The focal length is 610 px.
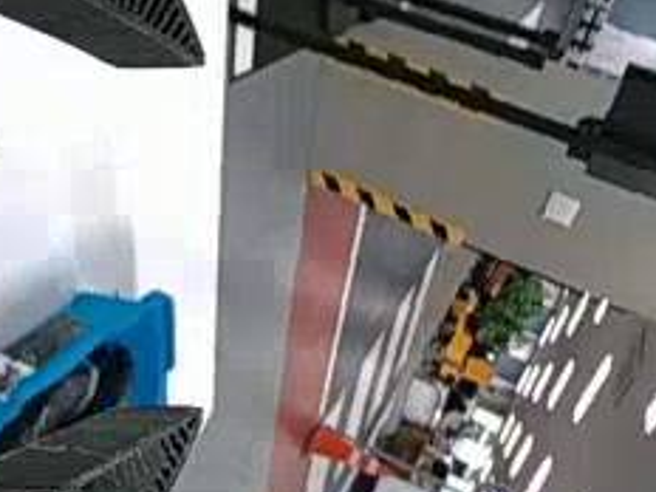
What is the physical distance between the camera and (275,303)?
331.8 cm

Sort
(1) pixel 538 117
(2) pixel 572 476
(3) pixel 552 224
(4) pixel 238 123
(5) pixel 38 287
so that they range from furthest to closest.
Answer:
(2) pixel 572 476 > (3) pixel 552 224 > (4) pixel 238 123 > (1) pixel 538 117 > (5) pixel 38 287

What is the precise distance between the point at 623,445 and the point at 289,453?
3.077 m

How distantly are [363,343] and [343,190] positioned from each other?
2.638 m

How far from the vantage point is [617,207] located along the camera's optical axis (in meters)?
2.334

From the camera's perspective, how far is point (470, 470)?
8.388m

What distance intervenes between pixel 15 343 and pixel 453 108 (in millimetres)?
2208

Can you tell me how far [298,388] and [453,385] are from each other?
5.584m

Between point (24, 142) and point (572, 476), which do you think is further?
point (572, 476)

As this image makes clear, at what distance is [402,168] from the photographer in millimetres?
2742

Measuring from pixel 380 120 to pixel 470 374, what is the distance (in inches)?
290.41

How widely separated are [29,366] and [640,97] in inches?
60.29

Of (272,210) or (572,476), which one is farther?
(572,476)

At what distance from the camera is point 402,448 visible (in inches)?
327.81

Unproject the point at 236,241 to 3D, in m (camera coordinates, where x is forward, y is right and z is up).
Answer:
(2.622, -0.367, 0.019)

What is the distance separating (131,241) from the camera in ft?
2.087

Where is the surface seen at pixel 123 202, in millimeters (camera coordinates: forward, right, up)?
(599, -186, 41)

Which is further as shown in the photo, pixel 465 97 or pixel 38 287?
pixel 465 97

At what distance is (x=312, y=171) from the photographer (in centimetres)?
300.4

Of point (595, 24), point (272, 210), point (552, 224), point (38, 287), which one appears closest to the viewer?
point (38, 287)

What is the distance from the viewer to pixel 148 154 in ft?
1.983

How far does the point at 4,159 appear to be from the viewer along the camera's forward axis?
0.466 meters

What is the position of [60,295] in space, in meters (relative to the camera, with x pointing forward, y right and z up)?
(0.578, -0.231, -0.043)
